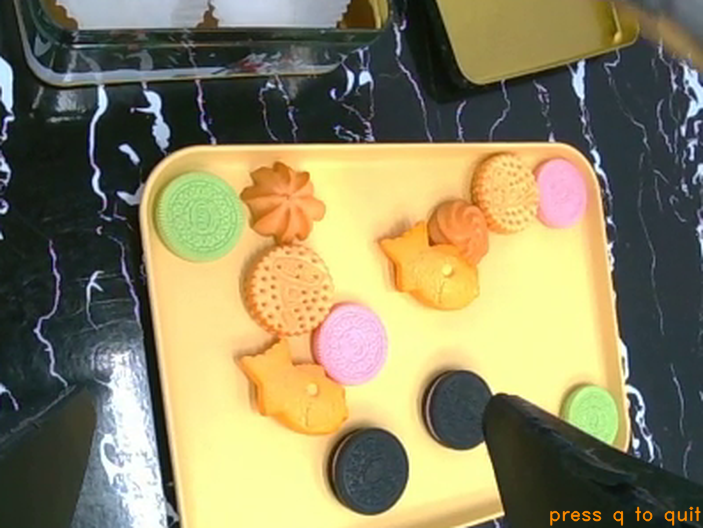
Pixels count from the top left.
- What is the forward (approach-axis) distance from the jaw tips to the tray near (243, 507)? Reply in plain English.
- That'd be 71 mm.
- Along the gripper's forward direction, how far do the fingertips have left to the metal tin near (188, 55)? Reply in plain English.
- I'd say 214 mm.
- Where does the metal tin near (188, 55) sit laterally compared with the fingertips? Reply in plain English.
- 50 mm to the left, roughly.
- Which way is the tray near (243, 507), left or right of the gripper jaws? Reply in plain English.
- It's left for the tray near (243, 507).
